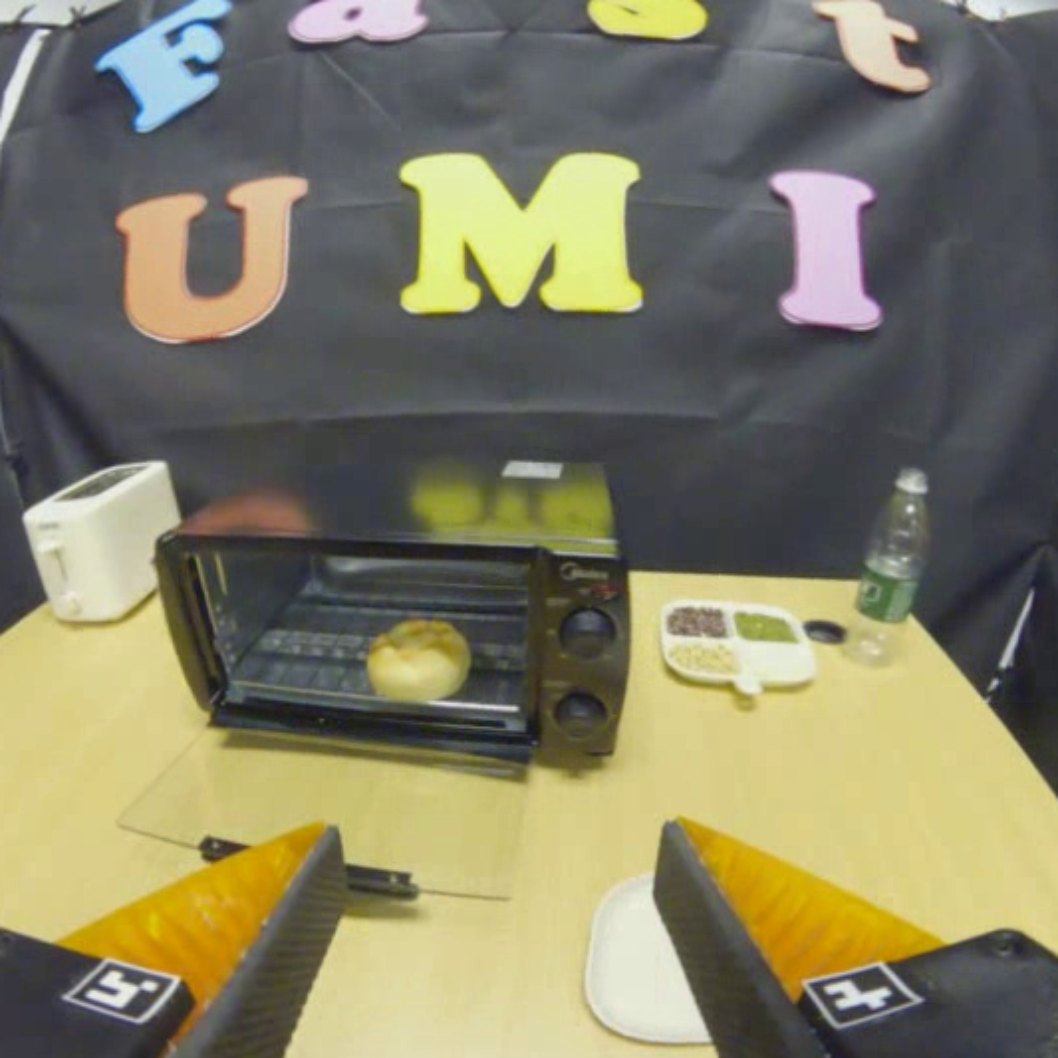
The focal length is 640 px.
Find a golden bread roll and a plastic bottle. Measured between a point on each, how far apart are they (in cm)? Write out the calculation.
Golden bread roll: at (421, 652), depth ≈ 52.5 cm
Plastic bottle: at (898, 542), depth ≈ 53.8 cm
Gap in the image plane ≈ 46.9 cm
Depth gap = 53.8 - 52.5 = 1.3 cm
Straight-line distance = sqrt(gap in the image plane^2 + depth gap^2) = sqrt(46.9^2 + 1.3^2) = 46.9 cm
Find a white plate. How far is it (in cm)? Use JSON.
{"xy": [642, 1005], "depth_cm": 27.3}
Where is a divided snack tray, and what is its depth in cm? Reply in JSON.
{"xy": [729, 642], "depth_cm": 61.1}
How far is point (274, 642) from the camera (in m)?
0.599
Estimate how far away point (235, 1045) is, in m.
0.066
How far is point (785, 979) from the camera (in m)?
0.075
